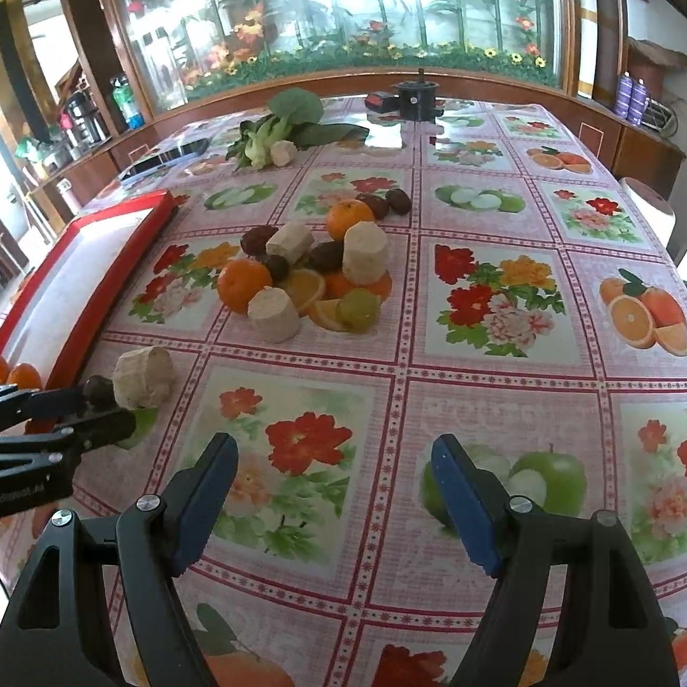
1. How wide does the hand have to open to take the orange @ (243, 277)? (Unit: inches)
1.3 in
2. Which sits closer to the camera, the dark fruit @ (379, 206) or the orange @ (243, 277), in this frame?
The orange
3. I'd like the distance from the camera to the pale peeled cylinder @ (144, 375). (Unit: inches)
6.2 in
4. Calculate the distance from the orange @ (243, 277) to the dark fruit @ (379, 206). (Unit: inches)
4.9 in
